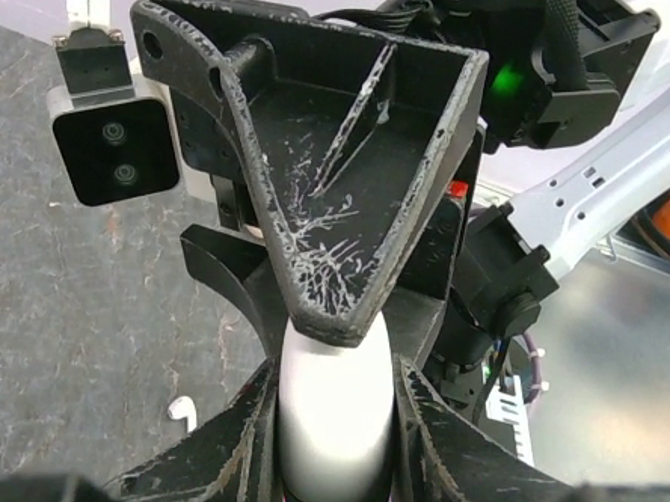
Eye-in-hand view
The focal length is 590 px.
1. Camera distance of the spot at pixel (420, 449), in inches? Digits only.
3.5
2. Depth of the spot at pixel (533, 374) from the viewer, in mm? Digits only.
567
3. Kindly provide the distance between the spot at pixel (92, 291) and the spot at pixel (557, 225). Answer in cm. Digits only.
35.8
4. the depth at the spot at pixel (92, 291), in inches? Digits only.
18.3
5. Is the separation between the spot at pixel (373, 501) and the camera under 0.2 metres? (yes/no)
yes
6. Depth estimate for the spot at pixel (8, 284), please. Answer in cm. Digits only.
44.3
